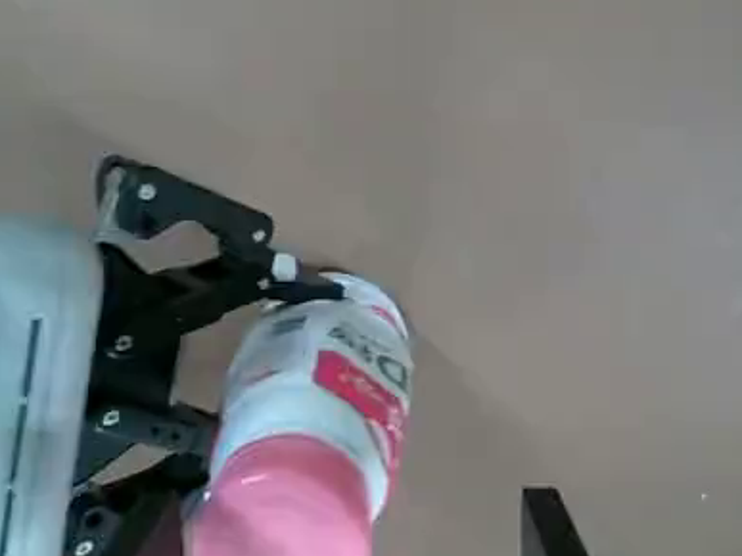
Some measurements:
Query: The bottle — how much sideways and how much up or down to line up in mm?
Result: 11 mm left / 8 mm up.
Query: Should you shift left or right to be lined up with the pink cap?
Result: Left.
